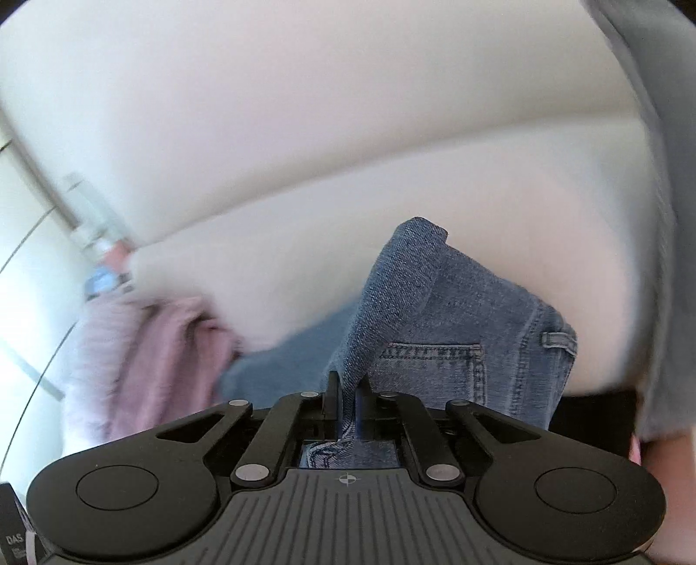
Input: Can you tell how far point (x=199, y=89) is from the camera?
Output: The depth is 47.9 centimeters.
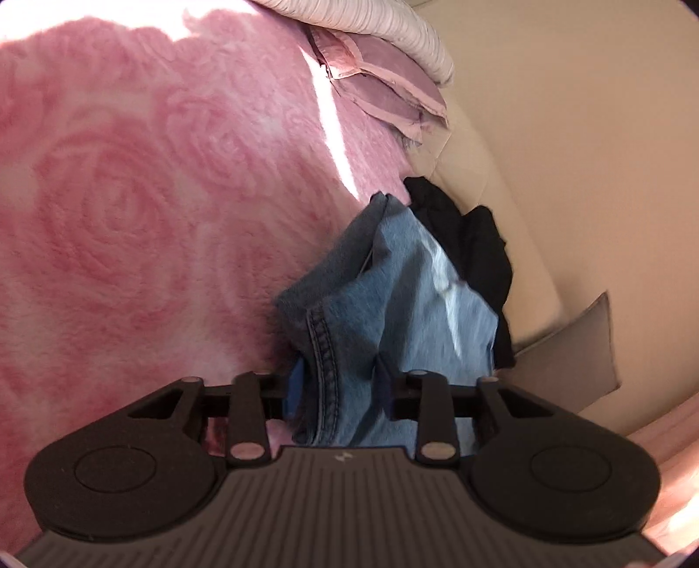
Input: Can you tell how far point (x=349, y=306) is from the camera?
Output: The depth is 17.2 centimeters.
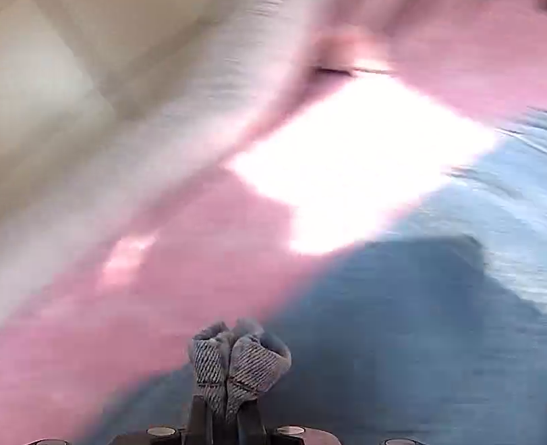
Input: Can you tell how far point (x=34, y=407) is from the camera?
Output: The depth is 48.8 centimeters.
